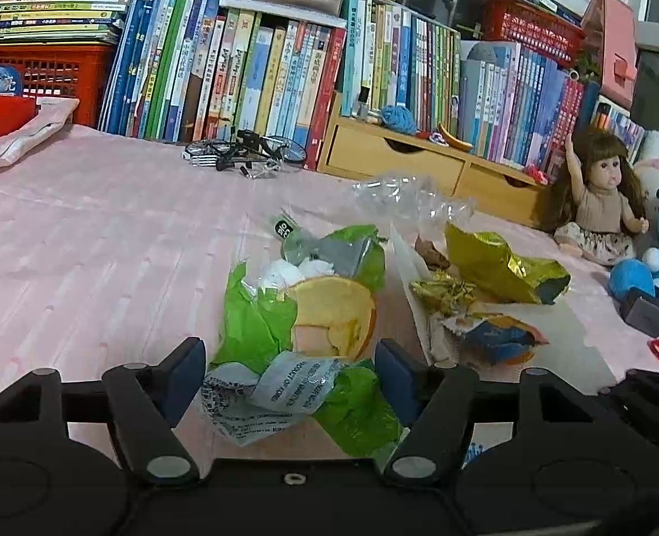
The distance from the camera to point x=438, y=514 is 5 cm.
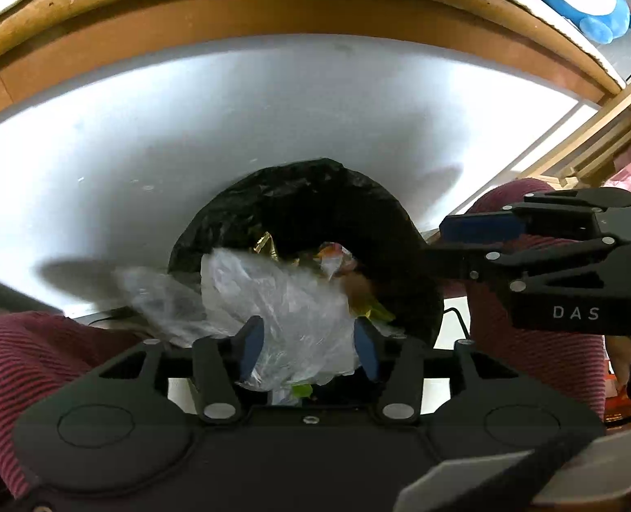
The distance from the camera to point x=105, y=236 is 31 cm.
